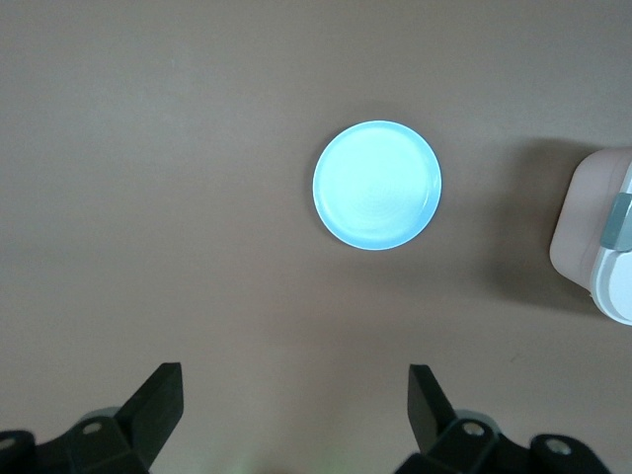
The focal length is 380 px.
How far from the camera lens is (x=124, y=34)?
518 mm

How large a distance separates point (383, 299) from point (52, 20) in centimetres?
61.2

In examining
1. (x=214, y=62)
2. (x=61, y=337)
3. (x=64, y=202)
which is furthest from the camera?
(x=61, y=337)

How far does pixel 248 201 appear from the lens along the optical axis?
57.0cm

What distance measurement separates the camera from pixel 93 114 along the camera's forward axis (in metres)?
0.540

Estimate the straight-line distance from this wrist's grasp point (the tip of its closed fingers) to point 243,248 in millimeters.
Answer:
437

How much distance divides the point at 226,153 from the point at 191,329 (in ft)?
0.929

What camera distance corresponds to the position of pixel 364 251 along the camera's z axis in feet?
1.933

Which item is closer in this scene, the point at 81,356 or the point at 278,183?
the point at 278,183

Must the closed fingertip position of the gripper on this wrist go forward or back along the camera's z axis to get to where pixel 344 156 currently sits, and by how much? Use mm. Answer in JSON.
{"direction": "forward", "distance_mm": 389}

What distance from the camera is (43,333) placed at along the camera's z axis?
60.8 cm

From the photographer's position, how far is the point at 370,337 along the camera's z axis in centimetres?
61.9

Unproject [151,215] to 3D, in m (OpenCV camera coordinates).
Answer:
(-0.251, -0.038, 0.572)

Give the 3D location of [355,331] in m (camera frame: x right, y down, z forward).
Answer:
(0.059, 0.145, 0.617)

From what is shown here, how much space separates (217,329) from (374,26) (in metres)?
0.505

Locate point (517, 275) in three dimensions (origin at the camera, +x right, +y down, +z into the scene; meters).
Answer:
(0.314, 0.053, 0.601)

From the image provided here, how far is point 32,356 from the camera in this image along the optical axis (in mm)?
616

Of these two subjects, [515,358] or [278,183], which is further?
[515,358]

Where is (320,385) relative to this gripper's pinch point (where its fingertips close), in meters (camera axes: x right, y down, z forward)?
(0.012, 0.178, 0.472)

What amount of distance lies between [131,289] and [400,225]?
42.7 centimetres

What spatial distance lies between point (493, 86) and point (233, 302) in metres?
0.501

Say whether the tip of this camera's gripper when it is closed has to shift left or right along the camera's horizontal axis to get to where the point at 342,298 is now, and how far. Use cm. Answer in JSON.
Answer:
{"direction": "right", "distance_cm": 4.7}

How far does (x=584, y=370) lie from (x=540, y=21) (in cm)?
55.3

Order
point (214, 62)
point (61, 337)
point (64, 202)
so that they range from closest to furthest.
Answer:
point (214, 62), point (64, 202), point (61, 337)

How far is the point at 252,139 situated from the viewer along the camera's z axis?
55.1 centimetres

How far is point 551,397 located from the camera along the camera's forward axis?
2.128 feet

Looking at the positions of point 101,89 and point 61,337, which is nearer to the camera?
point 101,89
